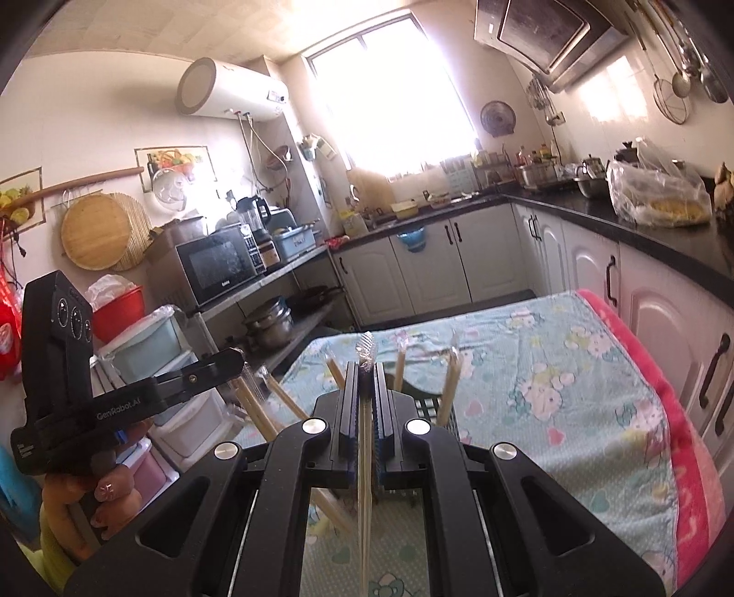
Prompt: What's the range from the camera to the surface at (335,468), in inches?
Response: about 2.6 inches

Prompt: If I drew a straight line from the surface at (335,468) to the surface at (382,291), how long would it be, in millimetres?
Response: about 1899 millimetres

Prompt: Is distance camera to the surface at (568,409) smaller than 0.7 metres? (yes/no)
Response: yes

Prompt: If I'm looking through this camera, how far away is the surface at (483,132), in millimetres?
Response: about 1766 millimetres

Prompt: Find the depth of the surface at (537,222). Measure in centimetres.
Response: about 107.6 centimetres

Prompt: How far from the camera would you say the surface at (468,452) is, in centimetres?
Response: about 7.4 centimetres

